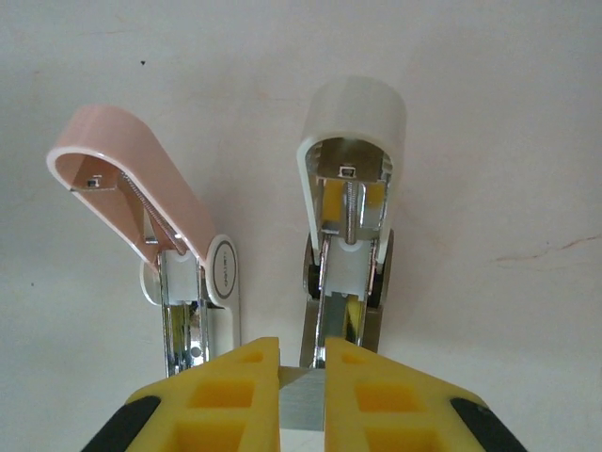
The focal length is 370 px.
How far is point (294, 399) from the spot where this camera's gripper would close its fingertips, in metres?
0.010

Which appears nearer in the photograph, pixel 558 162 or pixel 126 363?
pixel 558 162

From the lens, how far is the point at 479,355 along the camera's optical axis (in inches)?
5.12

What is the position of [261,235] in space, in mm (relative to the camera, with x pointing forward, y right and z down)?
(145, -15, 4)

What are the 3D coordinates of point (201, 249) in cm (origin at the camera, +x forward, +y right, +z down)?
(11.9, -3.1, 0.7)

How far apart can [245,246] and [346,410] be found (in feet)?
0.308

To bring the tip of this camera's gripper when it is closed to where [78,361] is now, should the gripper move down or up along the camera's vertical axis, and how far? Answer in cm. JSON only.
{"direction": "down", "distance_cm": 2.6}

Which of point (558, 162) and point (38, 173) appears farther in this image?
point (38, 173)

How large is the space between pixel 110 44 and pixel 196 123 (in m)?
0.055

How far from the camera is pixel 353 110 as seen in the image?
0.229 feet

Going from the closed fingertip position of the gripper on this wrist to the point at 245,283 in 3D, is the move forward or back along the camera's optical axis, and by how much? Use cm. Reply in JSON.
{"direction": "forward", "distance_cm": 5.3}

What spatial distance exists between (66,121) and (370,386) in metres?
0.168

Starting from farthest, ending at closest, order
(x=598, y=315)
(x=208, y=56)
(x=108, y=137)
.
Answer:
(x=208, y=56) > (x=598, y=315) > (x=108, y=137)

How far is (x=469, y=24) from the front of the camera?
13.1cm

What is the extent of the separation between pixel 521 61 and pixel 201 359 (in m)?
0.153

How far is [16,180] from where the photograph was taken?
0.168 meters

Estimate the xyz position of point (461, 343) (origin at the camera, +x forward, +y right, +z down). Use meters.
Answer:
(0.131, 0.058, 0.042)

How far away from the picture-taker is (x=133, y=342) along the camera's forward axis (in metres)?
0.157

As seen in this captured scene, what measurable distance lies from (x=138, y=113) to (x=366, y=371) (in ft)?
0.456

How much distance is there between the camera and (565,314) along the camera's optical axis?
0.409 feet

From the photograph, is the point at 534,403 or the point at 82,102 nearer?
the point at 534,403

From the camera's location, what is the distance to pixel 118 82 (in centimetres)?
15.8

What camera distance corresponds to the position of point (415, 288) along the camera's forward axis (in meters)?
0.134

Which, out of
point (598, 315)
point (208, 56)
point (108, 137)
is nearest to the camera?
point (108, 137)

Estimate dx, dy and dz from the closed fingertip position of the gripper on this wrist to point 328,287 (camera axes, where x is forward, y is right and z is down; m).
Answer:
(0.025, 0.008, -0.014)

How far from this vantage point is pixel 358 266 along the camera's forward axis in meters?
0.116

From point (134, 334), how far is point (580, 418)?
6.68 inches
